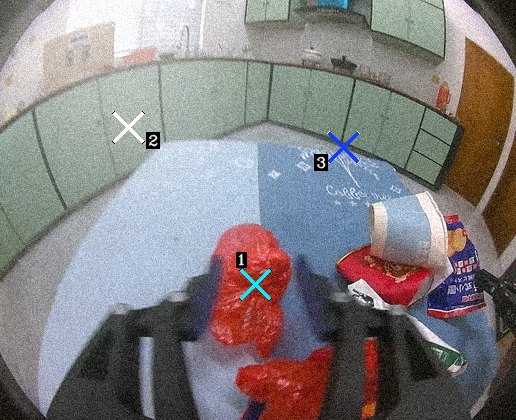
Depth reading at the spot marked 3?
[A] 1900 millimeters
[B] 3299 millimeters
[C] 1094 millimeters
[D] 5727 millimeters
[A] 1900 millimeters
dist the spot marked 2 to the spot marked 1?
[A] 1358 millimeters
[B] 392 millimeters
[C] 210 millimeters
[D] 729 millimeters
[A] 1358 millimeters
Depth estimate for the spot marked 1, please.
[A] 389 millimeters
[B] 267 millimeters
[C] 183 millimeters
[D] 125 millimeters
[D] 125 millimeters
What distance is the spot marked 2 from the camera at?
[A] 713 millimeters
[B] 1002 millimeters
[B] 1002 millimeters
